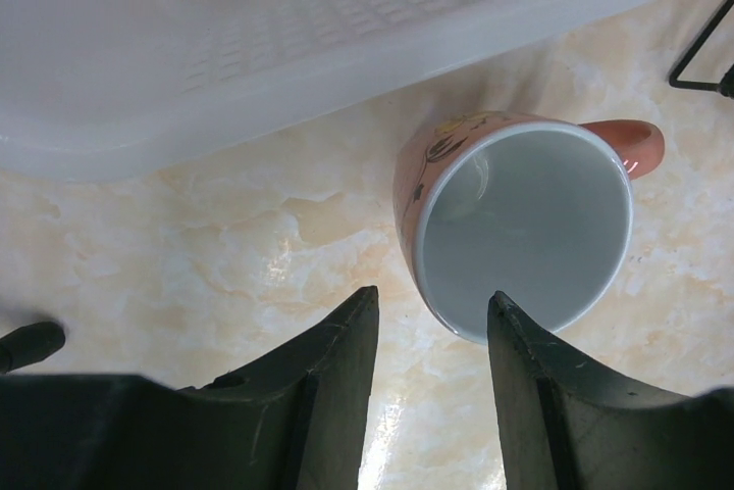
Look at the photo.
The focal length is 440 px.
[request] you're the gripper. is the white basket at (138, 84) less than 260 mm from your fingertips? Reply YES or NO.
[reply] YES
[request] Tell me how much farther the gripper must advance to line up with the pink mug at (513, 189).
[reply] 0.083 m
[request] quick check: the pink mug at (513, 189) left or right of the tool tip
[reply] right
